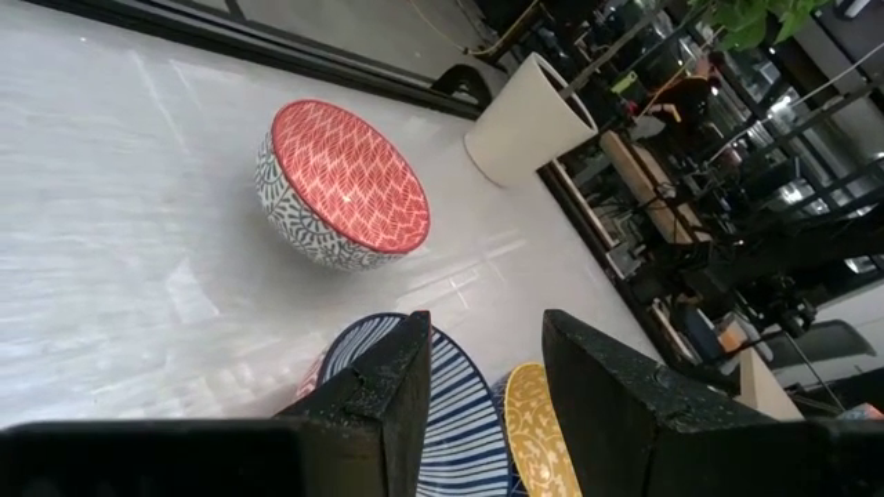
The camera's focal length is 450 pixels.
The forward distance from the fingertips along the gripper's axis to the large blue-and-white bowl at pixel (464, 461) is 94 millimetres.
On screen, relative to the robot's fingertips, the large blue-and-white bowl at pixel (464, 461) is lower.
